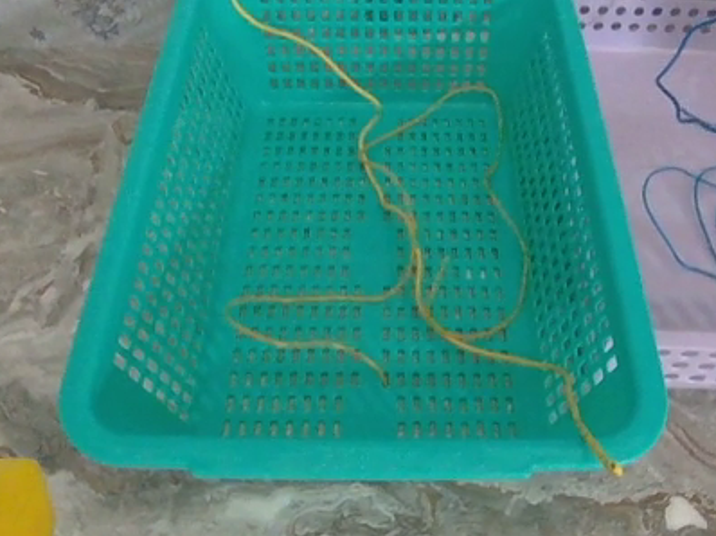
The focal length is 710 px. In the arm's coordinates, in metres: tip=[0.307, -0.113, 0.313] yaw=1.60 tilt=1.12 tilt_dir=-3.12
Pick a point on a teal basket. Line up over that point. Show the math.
Teal basket: at (245, 193)
Where the gripper would land: below the picture
Gap right in the picture: about -0.103 m
Gap up in the picture: about 0.303 m
Picture right, in the arm's axes = (cos(yaw), sin(yaw)) = (cos(1.60), sin(1.60)) = (-0.029, 1.000)
Picture up, in the arm's axes = (-sin(yaw), cos(yaw)) = (-1.000, -0.029)
Move = gap right * picture right + gap up * picture up = -0.103 * (-0.029, 1.000) + 0.303 * (-1.000, -0.029) = (-0.300, -0.112) m
Goal = tip + move = (0.307, -0.113) + (-0.300, -0.112) = (0.007, -0.225) m
Length of the move = sqrt((-0.300)^2 + (-0.112)^2) = 0.320 m
Lined up before moving (within 0.02 m)? 0.320 >= 0.02, so no
